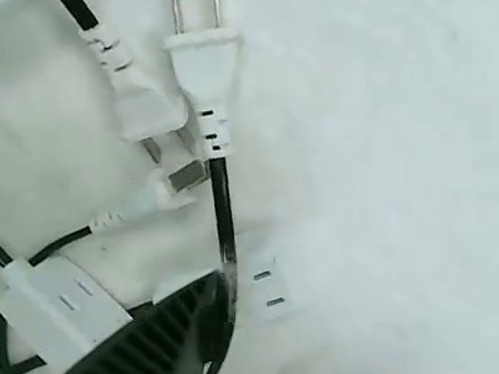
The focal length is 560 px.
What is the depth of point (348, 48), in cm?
17.7
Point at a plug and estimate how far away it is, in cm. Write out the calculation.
Pixel: (206, 53)
Endpoints: (174, 67), (237, 67)
Apparent span = 237 - 174 = 63 px
True span ≈ 2.1 cm
Distance = focal length × true span / apparent span = 560 × 2.1 / 63 = 18.7 cm
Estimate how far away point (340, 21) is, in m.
0.173
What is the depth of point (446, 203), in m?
0.198
